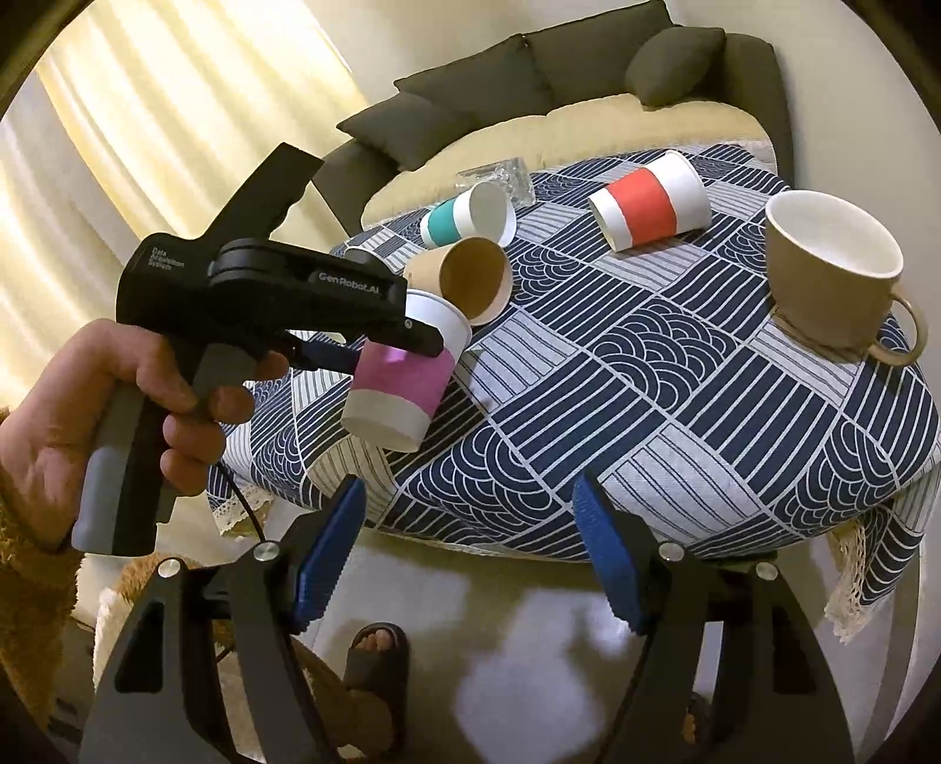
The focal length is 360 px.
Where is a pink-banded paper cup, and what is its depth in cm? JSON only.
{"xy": [397, 388], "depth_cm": 20.9}
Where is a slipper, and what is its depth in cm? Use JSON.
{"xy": [377, 672], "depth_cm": 45.8}
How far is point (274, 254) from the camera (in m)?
0.119
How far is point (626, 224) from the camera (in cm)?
23.8
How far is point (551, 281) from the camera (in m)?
0.289
